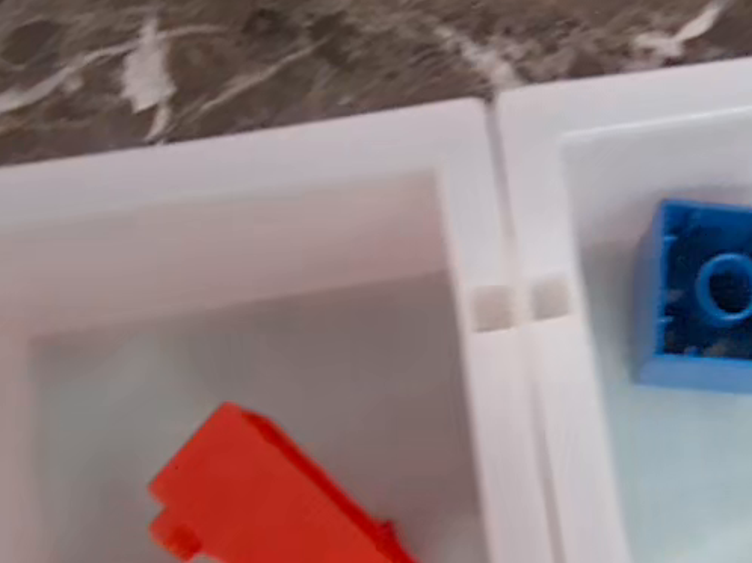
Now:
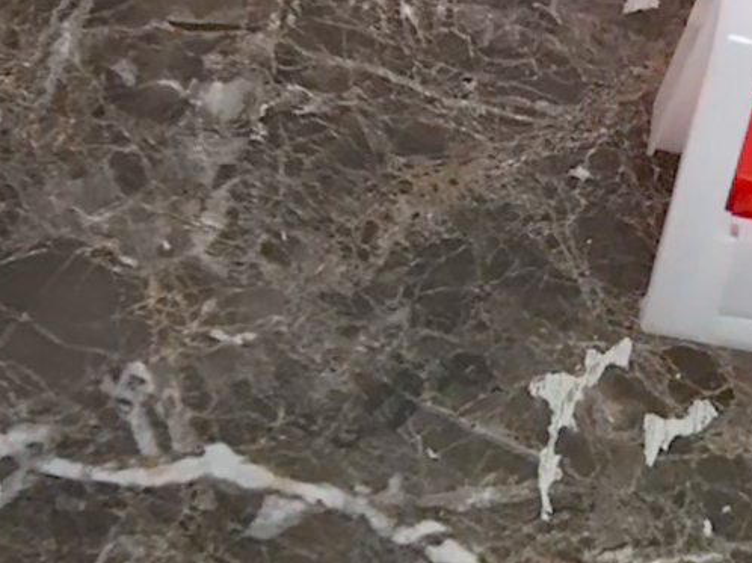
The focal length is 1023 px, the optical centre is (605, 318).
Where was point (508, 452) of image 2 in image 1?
out of view
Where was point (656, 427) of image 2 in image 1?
out of view
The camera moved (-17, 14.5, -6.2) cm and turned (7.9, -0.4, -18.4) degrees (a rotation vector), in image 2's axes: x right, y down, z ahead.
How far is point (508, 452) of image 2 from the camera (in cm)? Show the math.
Match in image 1: out of view, so can't triangulate
Depth ≈ 24.2 cm
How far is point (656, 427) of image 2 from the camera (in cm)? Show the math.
Match in image 1: out of view, so can't triangulate
Depth ≈ 24.9 cm
